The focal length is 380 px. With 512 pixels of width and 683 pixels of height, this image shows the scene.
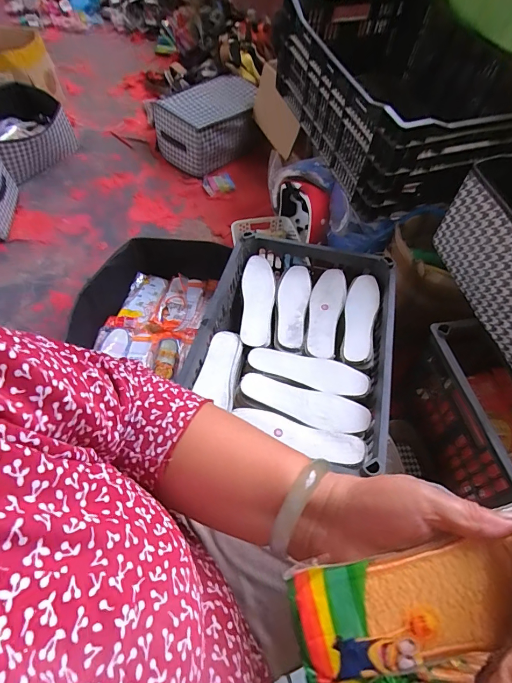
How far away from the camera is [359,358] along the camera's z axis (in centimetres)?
72.2

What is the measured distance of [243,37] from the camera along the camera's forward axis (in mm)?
1471

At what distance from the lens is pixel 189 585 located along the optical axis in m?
0.217

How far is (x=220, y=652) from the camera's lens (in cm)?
24.3

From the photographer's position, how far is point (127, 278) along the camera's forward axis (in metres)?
1.044

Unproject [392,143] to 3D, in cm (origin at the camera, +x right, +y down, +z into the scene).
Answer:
(25.8, -37.3, 71.8)

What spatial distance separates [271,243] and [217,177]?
677 mm

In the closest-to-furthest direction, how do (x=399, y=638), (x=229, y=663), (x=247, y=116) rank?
(x=399, y=638)
(x=229, y=663)
(x=247, y=116)

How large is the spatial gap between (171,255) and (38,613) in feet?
3.059

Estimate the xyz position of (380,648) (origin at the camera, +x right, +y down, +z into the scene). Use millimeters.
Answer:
(72, 177, 220)

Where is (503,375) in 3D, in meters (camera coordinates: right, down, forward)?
(0.558, 0.076, 0.856)

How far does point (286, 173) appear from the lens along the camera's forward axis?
113.8cm

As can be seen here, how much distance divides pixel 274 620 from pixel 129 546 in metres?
0.220

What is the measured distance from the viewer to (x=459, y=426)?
27.00 inches

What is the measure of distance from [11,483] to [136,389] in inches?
5.57

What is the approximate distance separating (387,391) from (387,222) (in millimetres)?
483

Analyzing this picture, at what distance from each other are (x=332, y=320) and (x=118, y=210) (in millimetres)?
964

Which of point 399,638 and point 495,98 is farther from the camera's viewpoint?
point 495,98

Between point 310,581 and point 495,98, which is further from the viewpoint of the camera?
point 495,98

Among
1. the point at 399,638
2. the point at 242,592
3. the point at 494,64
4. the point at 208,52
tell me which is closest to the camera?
the point at 399,638

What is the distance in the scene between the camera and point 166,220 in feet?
4.378

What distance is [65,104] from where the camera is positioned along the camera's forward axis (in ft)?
5.815

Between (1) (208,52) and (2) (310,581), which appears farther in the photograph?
(1) (208,52)
